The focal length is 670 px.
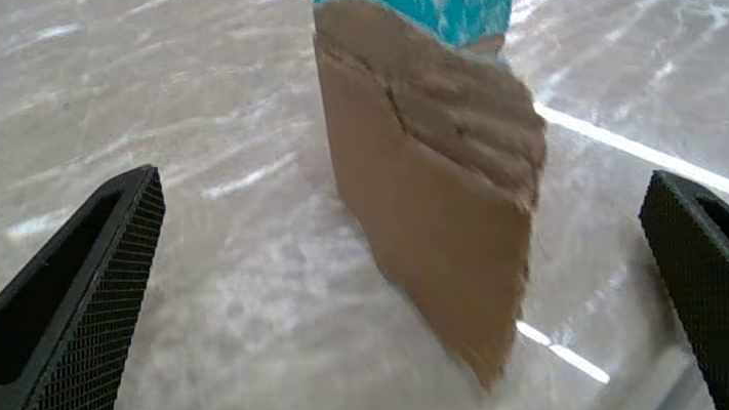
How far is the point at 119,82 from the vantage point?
0.211 metres

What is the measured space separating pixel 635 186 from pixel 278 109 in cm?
9.6

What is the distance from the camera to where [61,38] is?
24.2 cm

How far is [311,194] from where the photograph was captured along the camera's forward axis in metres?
0.160

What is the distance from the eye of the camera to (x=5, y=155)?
18.9 centimetres

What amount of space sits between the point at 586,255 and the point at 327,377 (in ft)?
0.189

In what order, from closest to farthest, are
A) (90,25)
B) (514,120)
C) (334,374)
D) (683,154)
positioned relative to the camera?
(514,120) < (334,374) < (683,154) < (90,25)

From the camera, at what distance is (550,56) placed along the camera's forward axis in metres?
0.191

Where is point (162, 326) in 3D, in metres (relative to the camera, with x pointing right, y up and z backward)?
(-0.042, -0.025, -0.135)

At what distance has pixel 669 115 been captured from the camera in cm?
16.6

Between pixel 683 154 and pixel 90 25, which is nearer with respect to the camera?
pixel 683 154

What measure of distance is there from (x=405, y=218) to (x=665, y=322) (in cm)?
5.2

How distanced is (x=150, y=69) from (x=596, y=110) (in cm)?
13.7

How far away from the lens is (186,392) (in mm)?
123

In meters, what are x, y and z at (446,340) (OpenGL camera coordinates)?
(0.015, -0.025, -0.123)

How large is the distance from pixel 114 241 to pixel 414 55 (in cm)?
5.3

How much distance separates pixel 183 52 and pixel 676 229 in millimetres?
167

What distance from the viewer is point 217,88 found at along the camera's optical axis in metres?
0.201

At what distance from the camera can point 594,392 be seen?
11.3 centimetres

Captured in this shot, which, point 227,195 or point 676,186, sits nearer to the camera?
point 676,186

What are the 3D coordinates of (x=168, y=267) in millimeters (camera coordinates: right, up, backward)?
(-44, -14, -148)

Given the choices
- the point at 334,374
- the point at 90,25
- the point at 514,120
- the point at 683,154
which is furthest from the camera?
the point at 90,25
